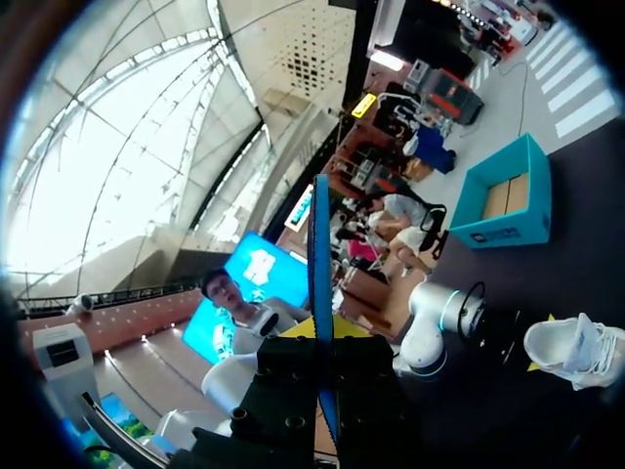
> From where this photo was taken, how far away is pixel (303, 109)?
Around 544 centimeters.
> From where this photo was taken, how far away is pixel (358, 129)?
Around 591 centimeters.
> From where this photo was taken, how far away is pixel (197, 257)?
Around 521 centimeters.
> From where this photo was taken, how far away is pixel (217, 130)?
Around 414 centimeters.
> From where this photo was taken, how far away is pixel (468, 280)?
Around 59 centimeters.
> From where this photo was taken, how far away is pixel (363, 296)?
Around 306 centimeters.
